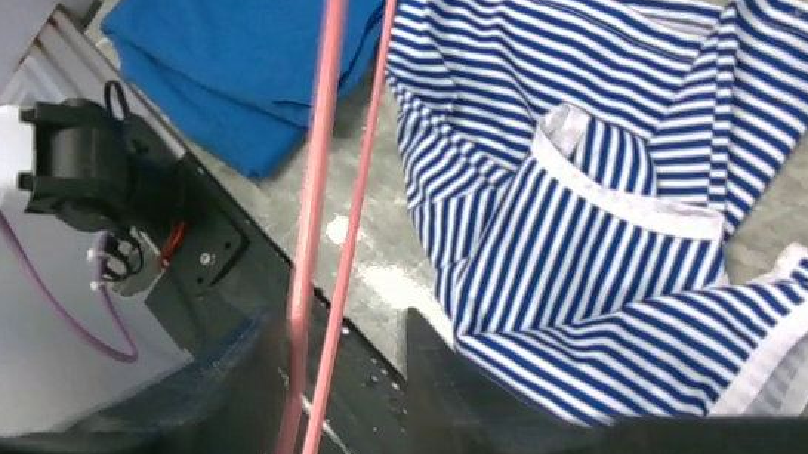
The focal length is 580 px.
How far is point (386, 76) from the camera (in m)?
0.453
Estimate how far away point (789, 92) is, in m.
0.335
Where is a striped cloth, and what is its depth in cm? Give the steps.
Position in the image: (591, 138)
Edges: (406, 183), (767, 183)
Size in the image = 767 - 406 = 361 px
True size ~ 22.5 cm
Distance from the camera = focal length * true size / size in the image = 580 * 22.5 / 361 = 36.1 cm
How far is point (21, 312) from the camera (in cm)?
60.8
